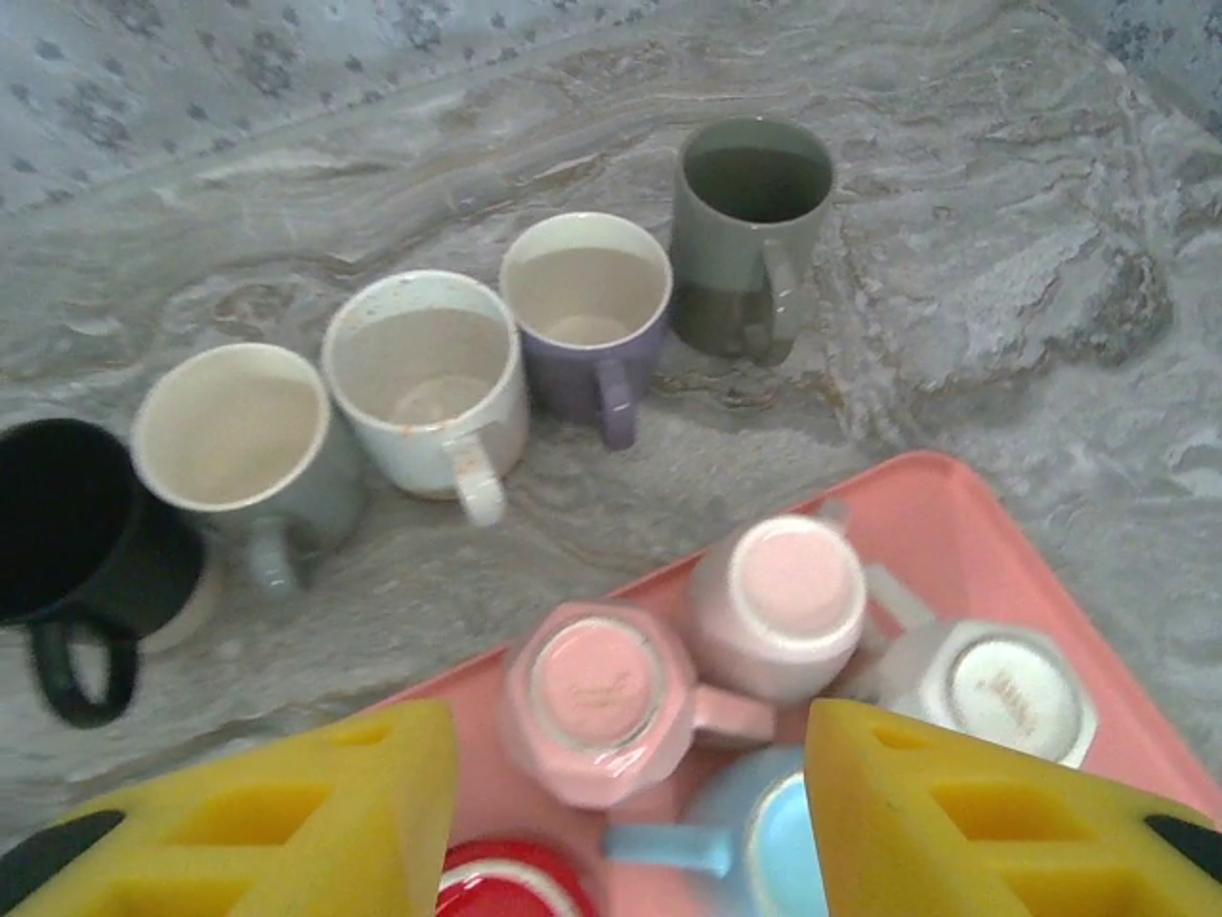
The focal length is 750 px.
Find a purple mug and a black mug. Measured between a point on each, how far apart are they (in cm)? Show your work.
Purple mug: pixel (587, 277), depth ≈ 41.4 cm
Black mug: pixel (62, 497), depth ≈ 33.5 cm
Difference across the image ≈ 26.2 cm
Depth difference = 41.4 - 33.5 = 7.9 cm
Distance = √(difference across the image² + depth difference²) = √(26.2² + 7.9²) = 27.4 cm
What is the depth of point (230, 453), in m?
0.345
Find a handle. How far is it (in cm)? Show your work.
Pixel: (65, 696)
Edge pixels: (84, 618), (84, 726)
Apparent size = 726 - 618 = 108 px
Actual size ≈ 4.3 cm
Depth = focal length · actual size / apparent size = 750 · 4.3 / 108 = 29.9 cm
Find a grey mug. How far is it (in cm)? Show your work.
Pixel: (753, 176)
Edge pixels: (724, 355), (765, 116)
Apparent size = √((765 - 724)² + (355 - 116)²) = 242 px
Actual size ≈ 13.1 cm
Depth = focal length · actual size / apparent size = 750 · 13.1 / 242 = 40.6 cm
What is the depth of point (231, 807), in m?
0.069
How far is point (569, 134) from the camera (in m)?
0.543
